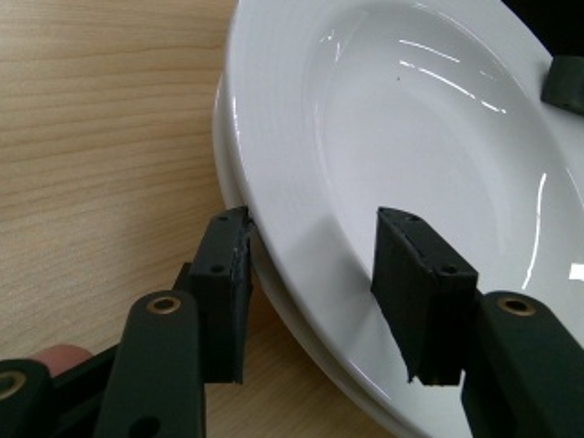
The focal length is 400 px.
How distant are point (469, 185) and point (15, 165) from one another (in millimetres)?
197

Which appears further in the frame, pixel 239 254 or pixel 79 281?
pixel 79 281

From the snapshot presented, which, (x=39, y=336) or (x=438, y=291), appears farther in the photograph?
(x=39, y=336)

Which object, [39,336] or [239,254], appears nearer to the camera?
[239,254]

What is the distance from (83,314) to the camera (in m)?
0.113

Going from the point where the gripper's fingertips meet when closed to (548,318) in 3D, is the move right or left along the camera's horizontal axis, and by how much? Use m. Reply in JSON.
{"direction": "right", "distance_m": 0.036}

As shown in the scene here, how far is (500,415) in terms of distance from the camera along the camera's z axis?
0.208 feet

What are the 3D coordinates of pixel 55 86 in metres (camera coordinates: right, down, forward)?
(-0.089, -0.050, 0.145)

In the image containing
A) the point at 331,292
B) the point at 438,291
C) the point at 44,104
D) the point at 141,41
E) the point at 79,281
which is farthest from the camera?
the point at 141,41

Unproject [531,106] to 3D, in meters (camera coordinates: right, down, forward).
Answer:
(0.121, -0.057, 0.203)

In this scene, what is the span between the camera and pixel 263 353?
138 millimetres

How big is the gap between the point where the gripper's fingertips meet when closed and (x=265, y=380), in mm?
54

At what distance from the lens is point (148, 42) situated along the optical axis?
0.184 m

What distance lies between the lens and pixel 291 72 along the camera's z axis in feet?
0.422

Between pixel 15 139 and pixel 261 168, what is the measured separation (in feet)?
0.292

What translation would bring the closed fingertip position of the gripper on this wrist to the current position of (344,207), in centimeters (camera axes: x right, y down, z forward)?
(1.4, -1.1, 4.9)

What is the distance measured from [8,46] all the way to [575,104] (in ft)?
0.829

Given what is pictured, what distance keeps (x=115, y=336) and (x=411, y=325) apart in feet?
0.277

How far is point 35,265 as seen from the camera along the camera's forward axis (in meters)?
0.112

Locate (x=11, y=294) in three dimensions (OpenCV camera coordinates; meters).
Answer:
(-0.077, 0.021, 0.105)

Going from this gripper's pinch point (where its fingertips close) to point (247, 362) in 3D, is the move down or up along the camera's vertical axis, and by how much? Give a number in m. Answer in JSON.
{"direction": "down", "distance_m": 0.042}

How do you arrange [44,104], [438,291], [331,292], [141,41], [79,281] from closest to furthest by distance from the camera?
[438,291]
[331,292]
[79,281]
[44,104]
[141,41]

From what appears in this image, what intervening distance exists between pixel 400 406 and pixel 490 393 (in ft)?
0.095

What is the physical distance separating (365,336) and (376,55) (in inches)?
5.46

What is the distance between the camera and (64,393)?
0.059 meters

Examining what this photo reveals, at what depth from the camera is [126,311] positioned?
120mm

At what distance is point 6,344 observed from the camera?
0.099 meters
